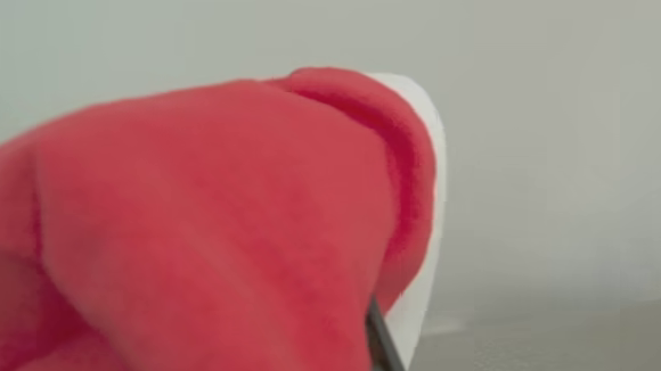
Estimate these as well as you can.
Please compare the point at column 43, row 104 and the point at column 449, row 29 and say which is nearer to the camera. The point at column 43, row 104
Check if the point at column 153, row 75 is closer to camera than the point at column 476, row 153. Yes
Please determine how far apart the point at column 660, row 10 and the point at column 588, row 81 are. 11.1 cm
